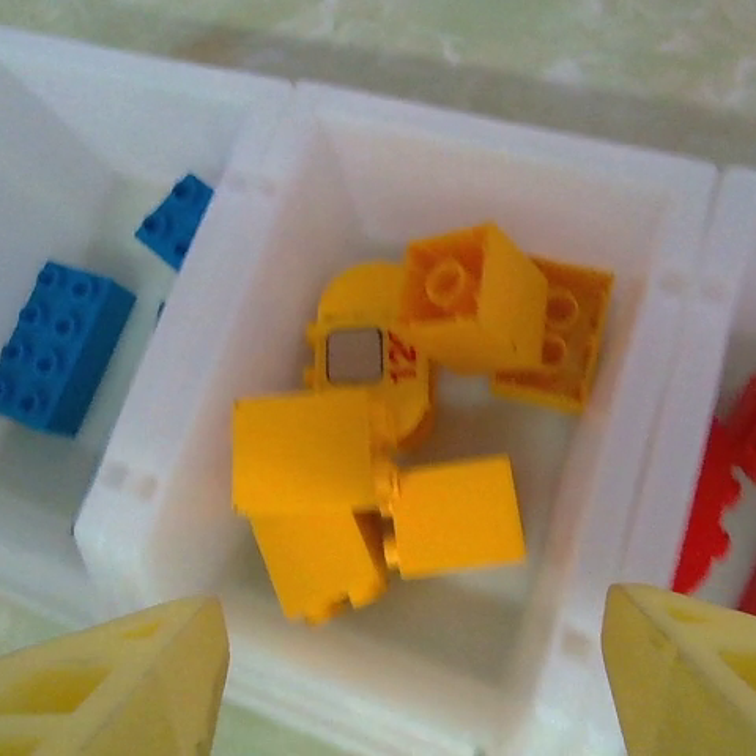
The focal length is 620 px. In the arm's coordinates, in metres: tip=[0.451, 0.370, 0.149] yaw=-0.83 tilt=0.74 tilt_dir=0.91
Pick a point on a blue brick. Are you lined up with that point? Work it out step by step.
Blue brick: pixel (55, 355)
Spot straight below the gripper: (467, 586)
Gap right in the picture ≈ -0.151 m
Gap up in the picture ≈ 0.088 m
Picture right, in the arm's axes = (cos(yaw), sin(yaw)) = (cos(-0.83), sin(-0.83)) = (0.675, -0.738)
Picture up, in the arm's axes = (-sin(yaw), cos(yaw)) = (0.738, 0.675)
Move = gap right × picture right + gap up × picture up = -0.151 × (0.675, -0.738) + 0.088 × (0.738, 0.675) = (-0.037, 0.171) m
New position = tip + move = (0.451, 0.370) + (-0.037, 0.171) = (0.414, 0.541) m
Length of the move = √((-0.037)² + 0.171²) = 0.175 m
Lined up (within 0.02 m)? 0.175 ≥ 0.02, so no
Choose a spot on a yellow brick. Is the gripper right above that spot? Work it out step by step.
Yellow brick: pixel (476, 295)
Spot straight below the gripper: (467, 586)
Gap right in the picture ≈ 0.012 m
Gap up in the picture ≈ 0.083 m
Picture right, in the arm's axes = (cos(yaw), sin(yaw)) = (cos(-0.83), sin(-0.83)) = (0.675, -0.738)
Picture up, in the arm's axes = (-sin(yaw), cos(yaw)) = (0.738, 0.675)
Move = gap right × picture right + gap up × picture up = 0.012 × (0.675, -0.738) + 0.083 × (0.738, 0.675) = (0.069, 0.047) m
New position = tip + move = (0.451, 0.370) + (0.069, 0.047) = (0.520, 0.417) m
Length of the move = √(0.069² + 0.047²) = 0.083 m
Lined up (within 0.02 m)? 0.083 ≥ 0.02, so no
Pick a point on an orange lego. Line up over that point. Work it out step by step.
Orange lego: pixel (559, 385)
Spot straight below the gripper: (467, 586)
Gap right in the picture ≈ 0.036 m
Gap up in the picture ≈ 0.065 m
Picture right, in the arm's axes = (cos(yaw), sin(yaw)) = (cos(-0.83), sin(-0.83)) = (0.675, -0.738)
Picture up, in the arm's axes = (-sin(yaw), cos(yaw)) = (0.738, 0.675)
Move = gap right × picture right + gap up × picture up = 0.036 × (0.675, -0.738) + 0.065 × (0.738, 0.675) = (0.072, 0.017) m
New position = tip + move = (0.451, 0.370) + (0.072, 0.017) = (0.523, 0.387) m
Length of the move = √(0.072² + 0.017²) = 0.074 m
Lined up to begin with (within 0.02 m)? 0.074 ≥ 0.02, so no
